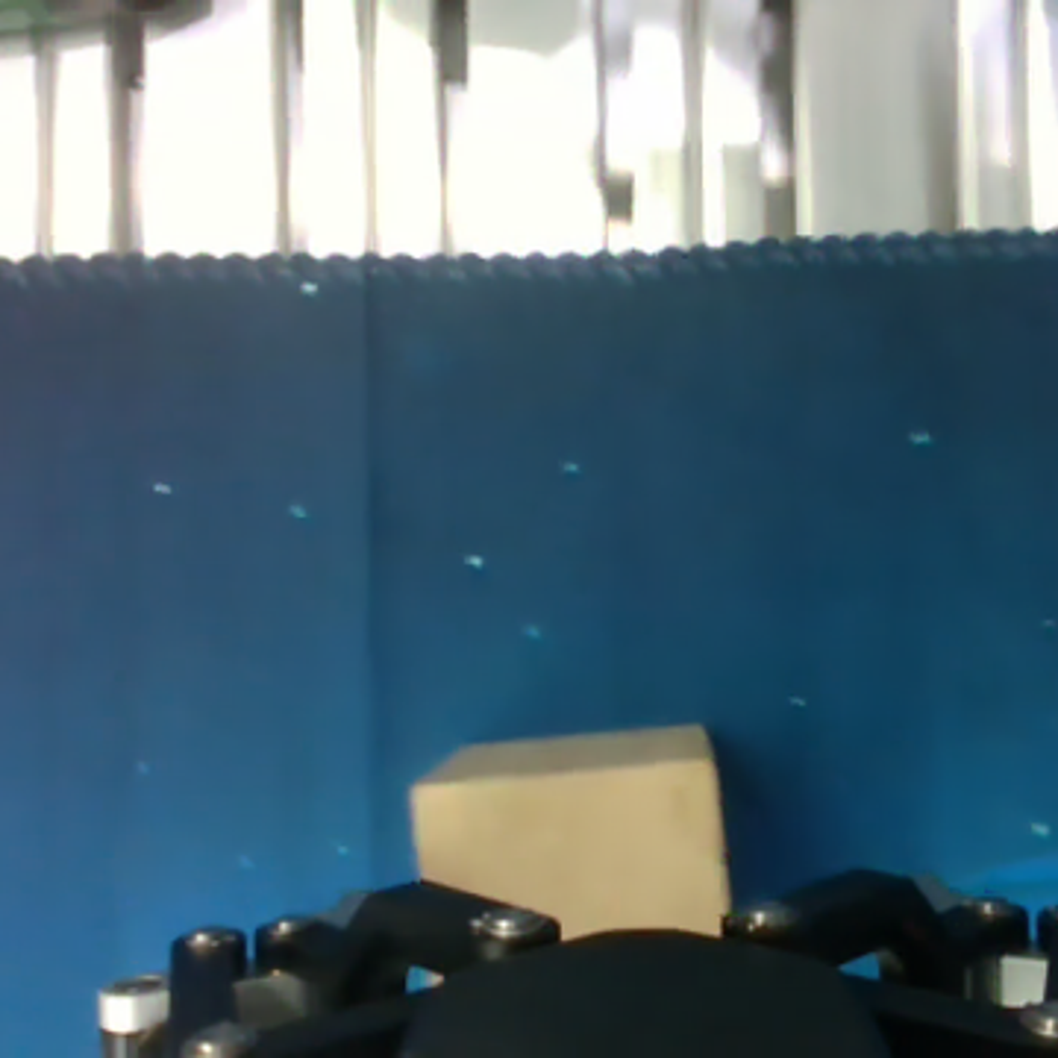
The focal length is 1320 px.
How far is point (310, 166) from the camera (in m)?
0.327
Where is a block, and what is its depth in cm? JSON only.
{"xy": [568, 824], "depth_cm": 25.8}
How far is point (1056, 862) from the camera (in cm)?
31.4
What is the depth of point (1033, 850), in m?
0.314
